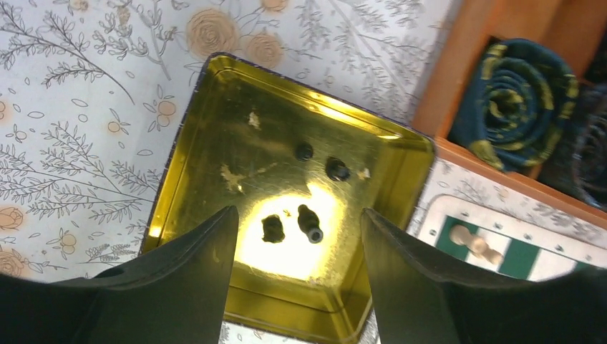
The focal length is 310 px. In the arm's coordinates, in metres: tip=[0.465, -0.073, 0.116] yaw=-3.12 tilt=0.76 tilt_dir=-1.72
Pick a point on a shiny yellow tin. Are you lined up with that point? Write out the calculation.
Shiny yellow tin: at (300, 293)
Where the gripper would land if lowered straight down: (282, 181)
Error right in the image: about 0.015 m
Error up in the image: about -0.098 m
Image right, in the arm's axes = (cos(yaw), sin(yaw)) = (cos(-3.12), sin(-3.12)) = (-1.000, -0.022)
Image up, in the arm's axes = (-sin(yaw), cos(yaw)) = (0.022, -1.000)
Move = error right * image right + error up * image up = 0.015 * (-1.000, -0.022) + (-0.098) * (0.022, -1.000) = (-0.017, 0.098) m
Goal = tip + move = (0.465, -0.073) + (-0.017, 0.098) = (0.448, 0.025) m
Length of the move = sqrt((-0.017)^2 + 0.098^2) = 0.099 m
Lined up (within 0.02 m)? 0.099 >= 0.02, so no
